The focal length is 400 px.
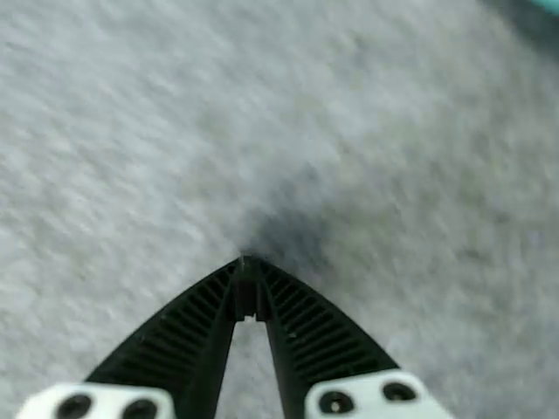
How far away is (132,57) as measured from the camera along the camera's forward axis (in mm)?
93

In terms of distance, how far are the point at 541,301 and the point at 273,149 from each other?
103 millimetres

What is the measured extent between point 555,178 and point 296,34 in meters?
0.08

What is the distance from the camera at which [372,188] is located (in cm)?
10.9

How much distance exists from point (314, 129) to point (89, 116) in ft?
0.19

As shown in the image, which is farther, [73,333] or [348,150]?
[73,333]

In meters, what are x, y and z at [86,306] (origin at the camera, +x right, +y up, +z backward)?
(-0.060, -0.033, -0.131)

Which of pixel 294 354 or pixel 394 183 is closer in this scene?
pixel 294 354

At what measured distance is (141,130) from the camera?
0.334ft

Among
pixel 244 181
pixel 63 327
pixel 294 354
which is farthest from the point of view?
pixel 63 327

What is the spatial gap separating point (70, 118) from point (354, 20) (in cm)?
7.3

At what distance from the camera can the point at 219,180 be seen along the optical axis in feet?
0.36

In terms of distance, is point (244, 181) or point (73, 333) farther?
point (73, 333)

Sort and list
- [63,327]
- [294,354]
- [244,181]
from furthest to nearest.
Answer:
1. [63,327]
2. [244,181]
3. [294,354]

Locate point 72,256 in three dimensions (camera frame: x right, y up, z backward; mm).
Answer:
(-60, -16, -121)

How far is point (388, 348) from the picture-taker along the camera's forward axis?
14.2 cm

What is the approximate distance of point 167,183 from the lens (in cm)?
10.9

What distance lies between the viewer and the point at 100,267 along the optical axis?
0.403 ft

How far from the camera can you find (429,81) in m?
0.10

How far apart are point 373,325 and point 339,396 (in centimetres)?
6.5

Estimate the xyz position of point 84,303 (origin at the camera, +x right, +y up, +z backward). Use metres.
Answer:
(-0.060, -0.032, -0.130)

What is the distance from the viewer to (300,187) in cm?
10.9

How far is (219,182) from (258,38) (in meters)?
0.04
